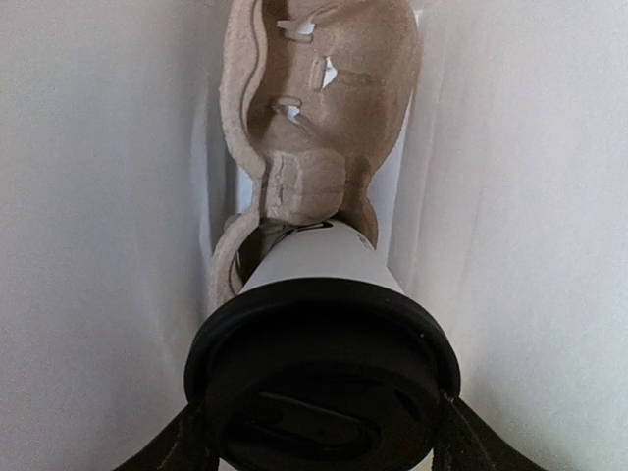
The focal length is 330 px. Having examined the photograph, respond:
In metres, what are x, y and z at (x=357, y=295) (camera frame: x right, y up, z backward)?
(0.009, -0.015, -0.076)

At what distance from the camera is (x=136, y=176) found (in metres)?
0.172

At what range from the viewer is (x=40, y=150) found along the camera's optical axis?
138 mm

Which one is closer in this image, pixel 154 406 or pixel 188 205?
pixel 188 205

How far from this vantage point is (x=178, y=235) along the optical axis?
196 mm

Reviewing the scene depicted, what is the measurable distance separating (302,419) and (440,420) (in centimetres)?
3.7

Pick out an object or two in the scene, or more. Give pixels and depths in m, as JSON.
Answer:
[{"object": "gripped takeout coffee", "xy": [319, 323], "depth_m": 0.075}]

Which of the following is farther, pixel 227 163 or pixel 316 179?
pixel 227 163

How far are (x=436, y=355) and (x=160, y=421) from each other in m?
0.266

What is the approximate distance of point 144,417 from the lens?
0.748 feet

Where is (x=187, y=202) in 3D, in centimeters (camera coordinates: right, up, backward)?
(-8.0, 1.9, -19.3)

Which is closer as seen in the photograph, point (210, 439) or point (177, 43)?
point (210, 439)

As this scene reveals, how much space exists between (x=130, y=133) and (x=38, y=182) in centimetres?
6.4

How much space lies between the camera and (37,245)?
0.500ft

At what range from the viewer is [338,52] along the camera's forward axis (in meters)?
0.151

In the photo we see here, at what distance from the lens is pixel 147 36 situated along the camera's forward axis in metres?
0.146

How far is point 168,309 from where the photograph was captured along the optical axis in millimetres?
209

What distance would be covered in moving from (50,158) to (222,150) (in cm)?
10.6
